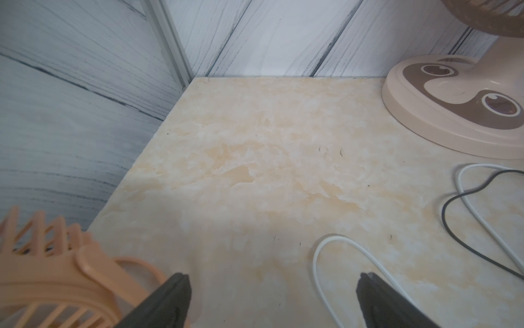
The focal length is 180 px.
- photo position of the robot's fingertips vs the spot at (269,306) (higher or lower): higher
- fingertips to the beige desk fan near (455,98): 0.25 meters to the right, 0.06 meters up, 0.19 meters forward
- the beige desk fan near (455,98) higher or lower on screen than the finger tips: higher
